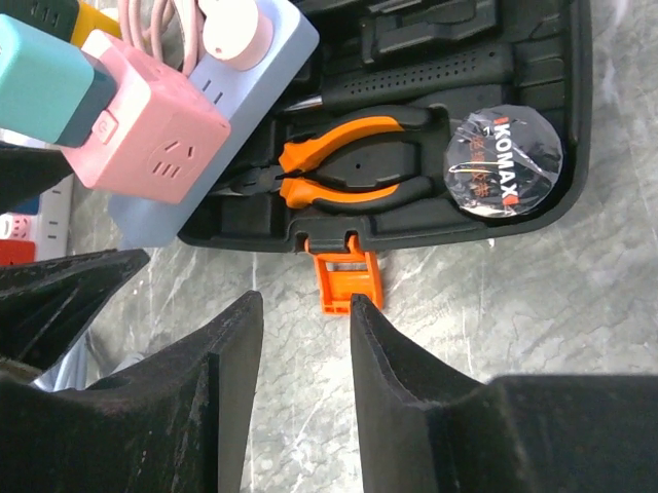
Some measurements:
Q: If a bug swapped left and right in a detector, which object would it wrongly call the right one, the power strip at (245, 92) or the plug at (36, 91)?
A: the plug
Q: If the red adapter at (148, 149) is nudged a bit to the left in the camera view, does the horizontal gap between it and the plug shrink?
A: yes
